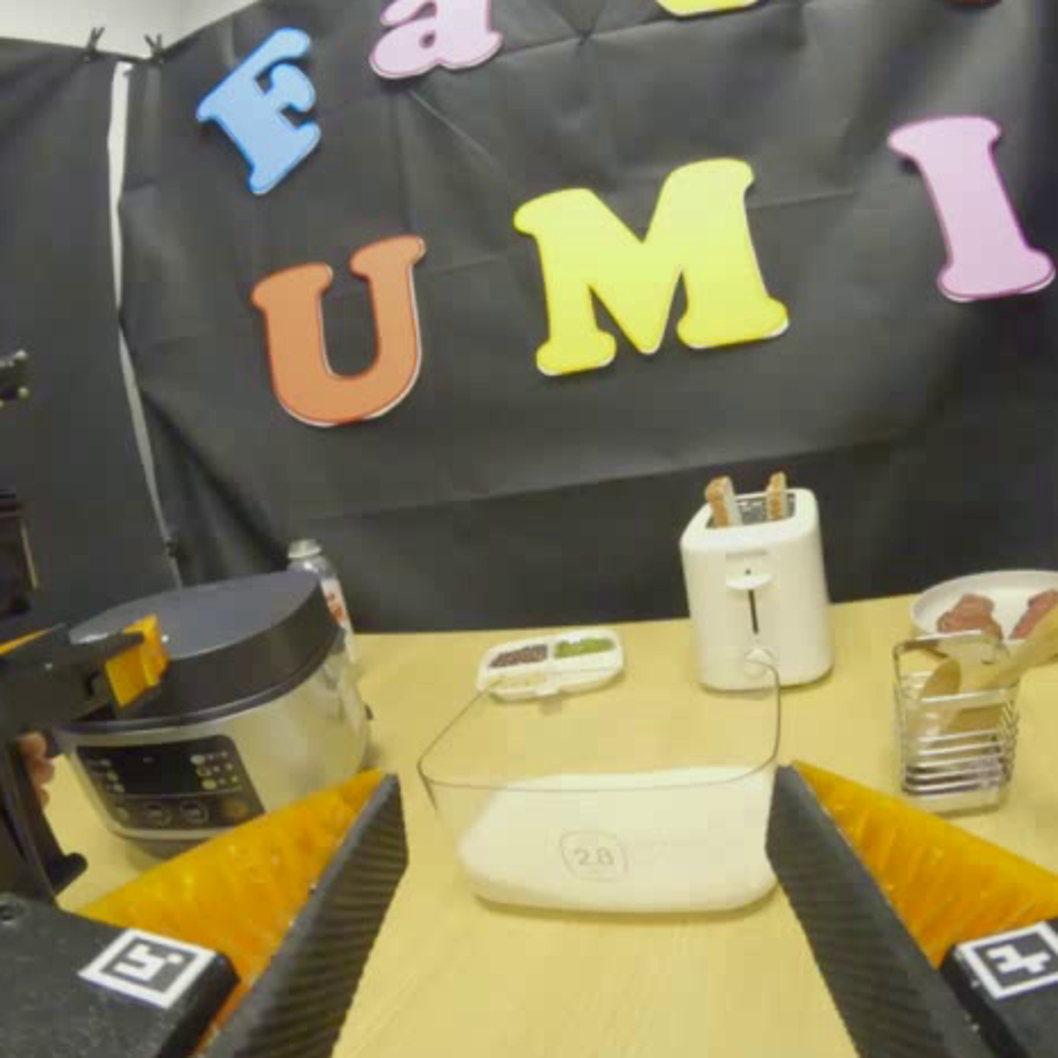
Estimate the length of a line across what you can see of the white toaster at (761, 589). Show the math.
Physical size ≈ 12.6 cm
Opposite edges: (687, 598), (825, 583)
Size in the image = √((825 − 687)² + (598 − 583)²) = 139 px
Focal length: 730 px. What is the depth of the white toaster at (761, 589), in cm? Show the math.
Depth = focal length × physical size ÷ size in the image = 730 × 12.6 ÷ 139 = 66.2 cm
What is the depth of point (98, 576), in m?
1.125
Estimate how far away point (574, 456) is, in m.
1.031
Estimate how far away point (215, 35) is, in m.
1.044
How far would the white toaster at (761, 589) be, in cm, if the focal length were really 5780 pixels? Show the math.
Depth = focal length × physical size ÷ size in the image = 5780 × 12.6 ÷ 139 = 523.9 cm
